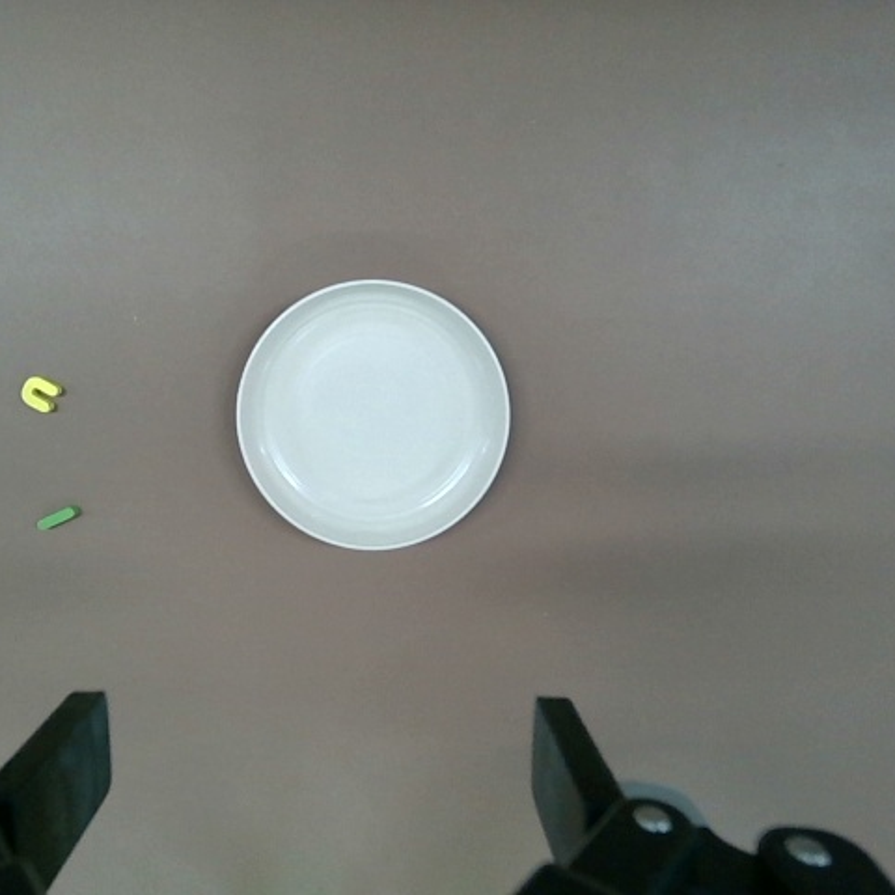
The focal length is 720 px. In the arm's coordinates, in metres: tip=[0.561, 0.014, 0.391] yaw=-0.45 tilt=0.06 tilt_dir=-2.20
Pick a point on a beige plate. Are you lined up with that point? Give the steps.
Beige plate: pixel (371, 413)
Where the gripper would land: (361, 440)
Error right in the image ≈ 0.009 m
Error up in the image ≈ 0.021 m
Image right, in the arm's axes = (cos(yaw), sin(yaw)) = (cos(-0.45), sin(-0.45)) = (0.900, -0.435)
Image up, in the arm's axes = (-sin(yaw), cos(yaw)) = (0.435, 0.900)
Move = error right × image right + error up × image up = 0.009 × (0.900, -0.435) + 0.021 × (0.435, 0.900) = (0.017, 0.015) m
Goal = tip + move = (0.561, 0.014) + (0.017, 0.015) = (0.578, 0.029) m
Length of the move = √(0.017² + 0.015²) = 0.023 m
Lined up (within 0.02 m)? 0.023 ≥ 0.02, so no
